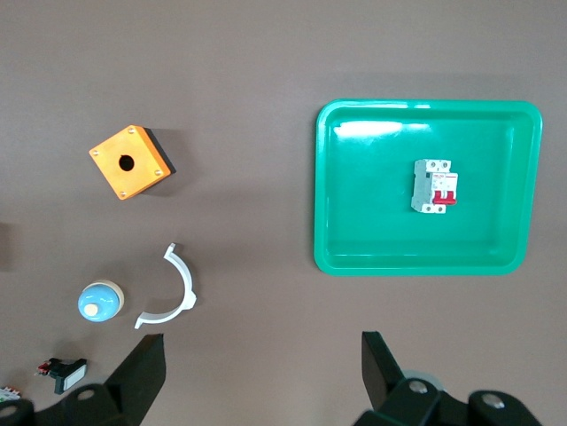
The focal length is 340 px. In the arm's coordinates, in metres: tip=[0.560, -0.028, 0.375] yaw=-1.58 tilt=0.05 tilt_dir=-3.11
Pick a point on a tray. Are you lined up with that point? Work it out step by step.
Tray: pixel (372, 204)
Going straight down, the gripper lands at: (275, 212)
Gap right in the picture ≈ 0.153 m
Gap up in the picture ≈ 0.010 m
Picture right, in the arm's axes = (cos(yaw), sin(yaw)) = (cos(-1.58), sin(-1.58)) = (-0.009, -1.000)
Picture up, in the arm's axes = (-sin(yaw), cos(yaw)) = (1.000, -0.009)
Move = gap right * picture right + gap up * picture up = 0.153 * (-0.009, -1.000) + 0.010 * (1.000, -0.009) = (0.009, -0.153) m
Target = tip + move = (0.560, -0.028) + (0.009, -0.153) = (0.569, -0.181) m
Length of the move = sqrt(0.009^2 + (-0.153)^2) = 0.153 m
Lined up (within 0.02 m)? 0.153 >= 0.02, so no
